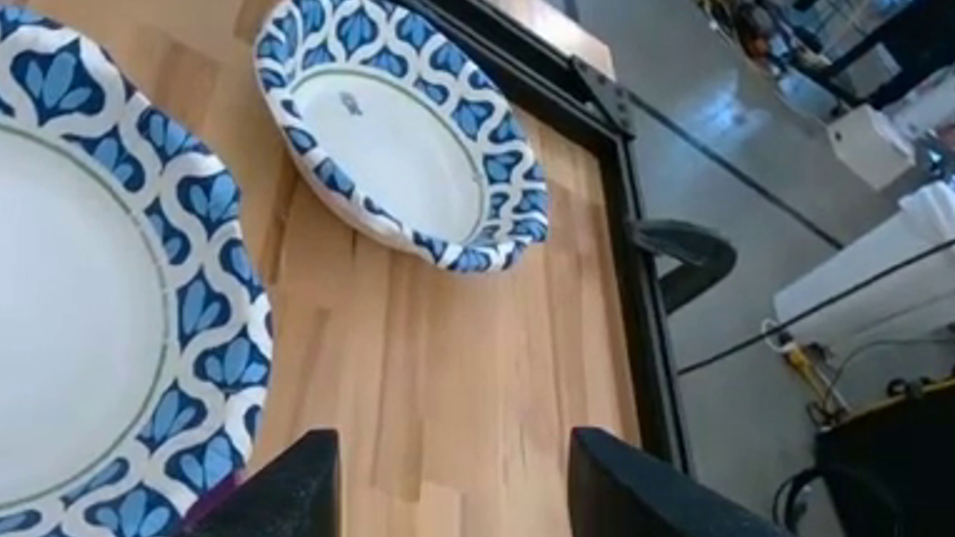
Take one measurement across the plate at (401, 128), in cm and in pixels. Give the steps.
True span ≈ 17.6 cm
Opposite edges: (275, 9), (519, 253)
Span in pixels = √((519 - 275)² + (253 - 9)²) = 345 px
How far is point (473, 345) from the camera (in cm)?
43.0
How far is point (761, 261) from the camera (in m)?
2.828
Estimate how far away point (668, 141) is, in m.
2.881
